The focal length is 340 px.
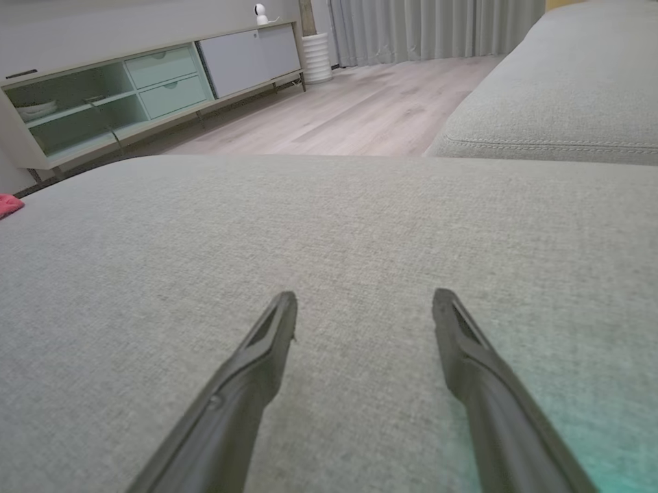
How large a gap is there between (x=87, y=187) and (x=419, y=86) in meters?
2.339

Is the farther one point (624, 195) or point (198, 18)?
point (198, 18)

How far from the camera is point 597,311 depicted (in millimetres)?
98

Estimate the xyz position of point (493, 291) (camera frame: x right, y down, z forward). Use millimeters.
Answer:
(58, 16, 114)

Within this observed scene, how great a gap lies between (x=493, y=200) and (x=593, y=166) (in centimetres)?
8.6

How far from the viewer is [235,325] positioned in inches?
5.12

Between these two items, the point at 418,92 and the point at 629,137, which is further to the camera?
the point at 418,92

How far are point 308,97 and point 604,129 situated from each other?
2.524m

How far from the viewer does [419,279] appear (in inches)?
5.05

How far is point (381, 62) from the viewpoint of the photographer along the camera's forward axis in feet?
11.362

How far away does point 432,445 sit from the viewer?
0.077 m

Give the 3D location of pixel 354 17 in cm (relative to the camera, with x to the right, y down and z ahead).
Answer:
(24.7, -220.9, 339.2)

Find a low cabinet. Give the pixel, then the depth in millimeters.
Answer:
(127,88), 1828 millimeters

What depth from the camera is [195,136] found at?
7.218ft

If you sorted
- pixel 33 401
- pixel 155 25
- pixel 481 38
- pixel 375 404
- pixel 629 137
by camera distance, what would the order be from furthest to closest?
pixel 481 38 > pixel 155 25 > pixel 629 137 > pixel 33 401 > pixel 375 404

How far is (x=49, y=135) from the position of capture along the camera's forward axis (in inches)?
63.53

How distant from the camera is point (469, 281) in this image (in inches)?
4.79

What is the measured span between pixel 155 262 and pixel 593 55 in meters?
0.691
